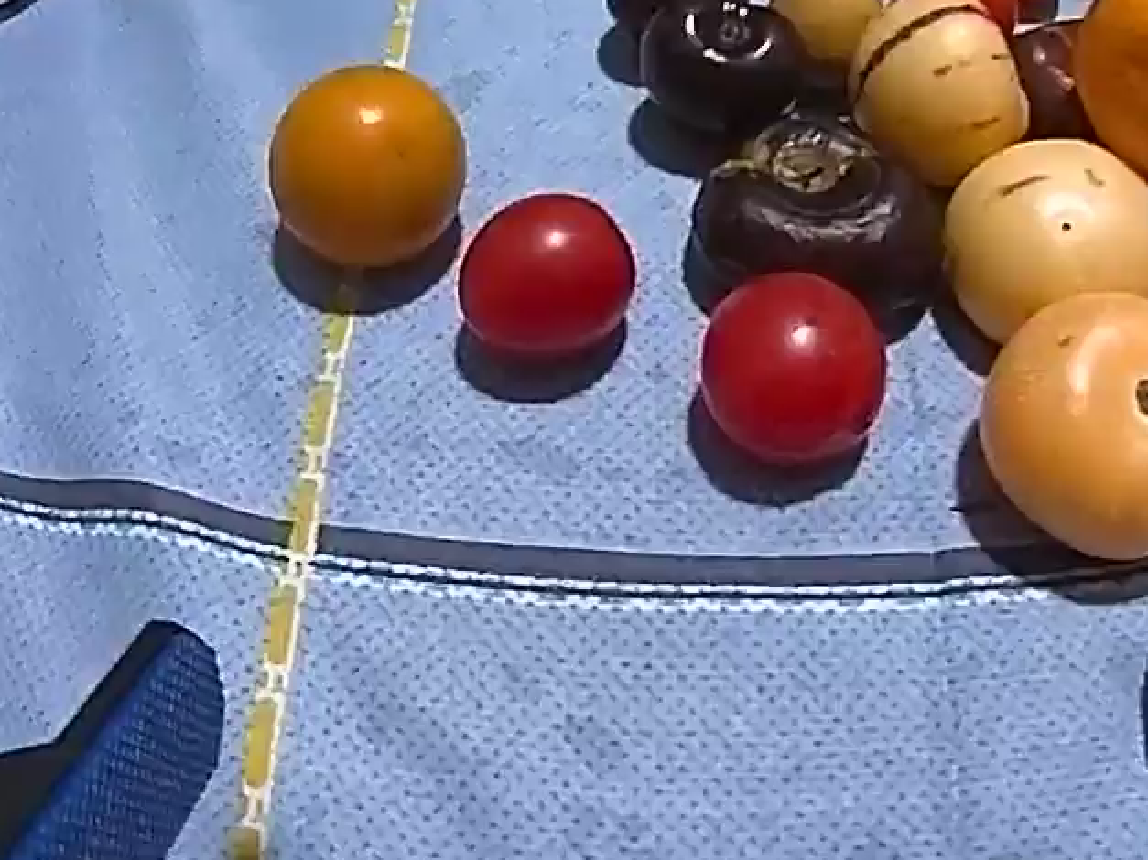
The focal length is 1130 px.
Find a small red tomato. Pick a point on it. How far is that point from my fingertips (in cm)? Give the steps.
Where the fingertips would meet: pixel (676, 616), depth ≈ 13.1 cm
Small red tomato: pixel (791, 366), depth ≈ 17.3 cm
Ahead = object depth − fingertip depth = 17.3 − 13.1 = 4.2 cm
Right of the fingertips ≈ 1.8 cm
Down from the fingertips ≈ -2.8 cm
Distance = √(ahead² + right² + down²) = √(4.2² + 1.8² + (-2.8)²) = 5.4 cm
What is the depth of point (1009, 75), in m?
0.20
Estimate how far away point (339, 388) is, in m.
0.20
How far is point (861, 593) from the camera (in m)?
0.17
